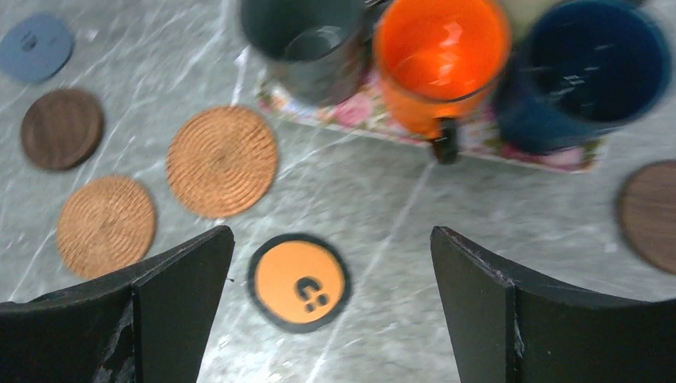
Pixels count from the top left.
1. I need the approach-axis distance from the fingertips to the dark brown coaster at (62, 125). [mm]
191 mm
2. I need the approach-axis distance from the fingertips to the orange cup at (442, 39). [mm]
175 mm
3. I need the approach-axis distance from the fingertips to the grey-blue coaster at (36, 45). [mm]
280 mm
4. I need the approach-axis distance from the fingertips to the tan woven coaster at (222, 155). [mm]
149 mm
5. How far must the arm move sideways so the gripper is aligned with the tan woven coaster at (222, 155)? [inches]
left by 4.3 in
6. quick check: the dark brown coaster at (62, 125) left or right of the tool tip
left
